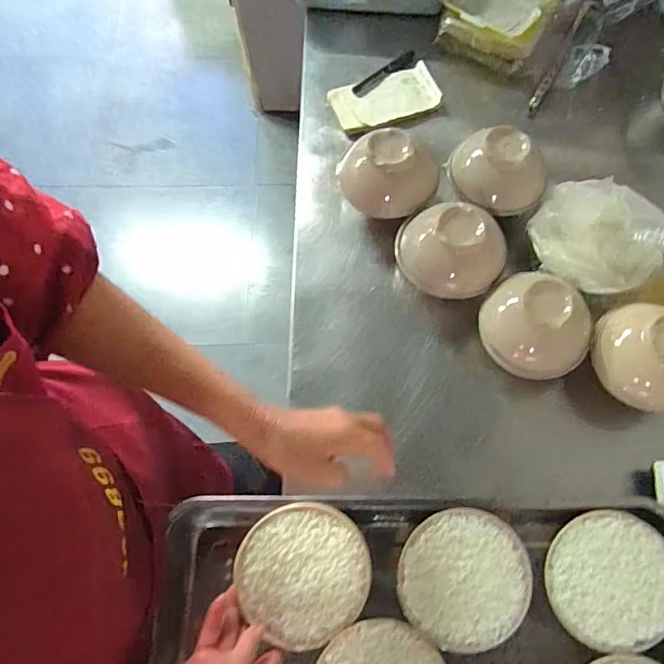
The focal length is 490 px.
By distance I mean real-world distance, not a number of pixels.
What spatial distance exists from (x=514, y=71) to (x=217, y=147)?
1.468m

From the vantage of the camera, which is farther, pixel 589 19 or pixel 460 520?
pixel 589 19

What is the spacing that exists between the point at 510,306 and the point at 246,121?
1786 mm

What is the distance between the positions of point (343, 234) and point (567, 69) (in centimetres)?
50.8

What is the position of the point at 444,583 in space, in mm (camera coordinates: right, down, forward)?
(124, 276, 501)

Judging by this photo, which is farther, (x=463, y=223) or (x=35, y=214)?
(x=463, y=223)

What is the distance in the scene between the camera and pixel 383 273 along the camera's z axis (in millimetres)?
736

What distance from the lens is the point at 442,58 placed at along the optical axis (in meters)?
0.929

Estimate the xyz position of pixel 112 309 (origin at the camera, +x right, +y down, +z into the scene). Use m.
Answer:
(-0.164, -0.014, 0.396)

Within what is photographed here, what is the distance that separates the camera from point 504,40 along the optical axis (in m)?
0.868

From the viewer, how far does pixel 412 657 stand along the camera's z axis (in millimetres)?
474

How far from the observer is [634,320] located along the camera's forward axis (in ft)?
1.939

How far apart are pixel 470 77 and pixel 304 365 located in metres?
0.628

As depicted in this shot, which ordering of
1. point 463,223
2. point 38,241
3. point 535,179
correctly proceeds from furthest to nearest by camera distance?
point 535,179 → point 463,223 → point 38,241

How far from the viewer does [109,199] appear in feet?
6.519

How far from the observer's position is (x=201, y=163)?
207.9cm

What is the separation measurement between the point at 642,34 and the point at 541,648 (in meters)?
1.040

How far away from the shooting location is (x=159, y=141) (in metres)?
2.127

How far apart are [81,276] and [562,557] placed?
53.7cm

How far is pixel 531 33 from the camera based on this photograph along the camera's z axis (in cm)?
87.1

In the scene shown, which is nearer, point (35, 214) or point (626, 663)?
point (35, 214)

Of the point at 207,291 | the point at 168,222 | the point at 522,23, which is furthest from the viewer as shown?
the point at 168,222

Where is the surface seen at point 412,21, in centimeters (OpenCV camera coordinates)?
(16.3, -59.5, 100.5)
